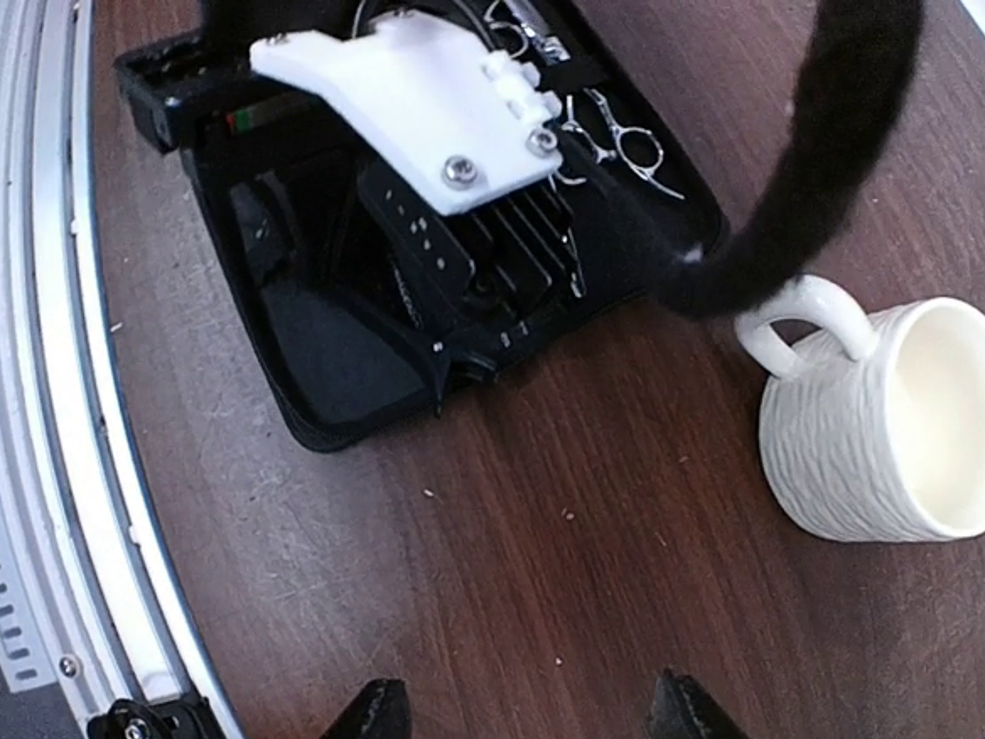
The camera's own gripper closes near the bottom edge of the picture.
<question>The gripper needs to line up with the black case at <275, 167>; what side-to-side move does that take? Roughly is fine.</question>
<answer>Maybe 7 centimetres left.</answer>
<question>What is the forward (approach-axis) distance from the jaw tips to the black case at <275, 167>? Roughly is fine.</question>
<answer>That'd be 9 centimetres.</answer>
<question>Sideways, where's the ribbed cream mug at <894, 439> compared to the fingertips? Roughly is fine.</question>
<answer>12 centimetres right, more or less.</answer>
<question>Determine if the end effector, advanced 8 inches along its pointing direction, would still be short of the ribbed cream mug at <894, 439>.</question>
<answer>No.</answer>
